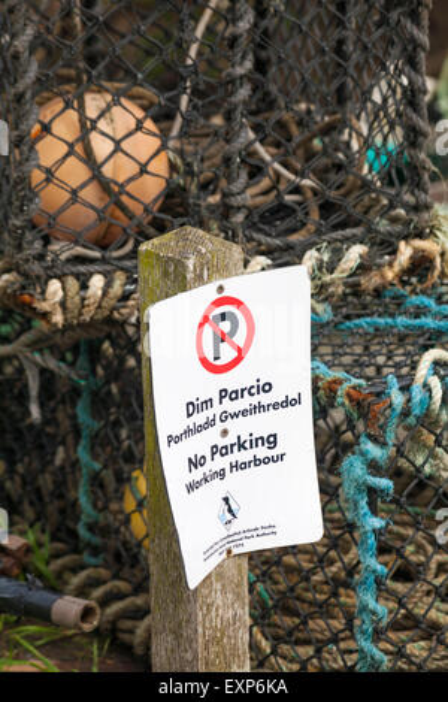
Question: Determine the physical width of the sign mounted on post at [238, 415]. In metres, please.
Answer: It's about 0.164 m across.

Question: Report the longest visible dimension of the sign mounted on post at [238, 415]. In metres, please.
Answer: About 0.295 m, I think.

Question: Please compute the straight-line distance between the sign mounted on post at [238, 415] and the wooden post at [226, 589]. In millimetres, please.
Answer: Roughly 198 mm.

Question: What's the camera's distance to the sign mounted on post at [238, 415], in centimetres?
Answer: I'd estimate 143.5 cm.

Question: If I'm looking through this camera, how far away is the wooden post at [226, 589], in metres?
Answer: Close to 1.475 m.

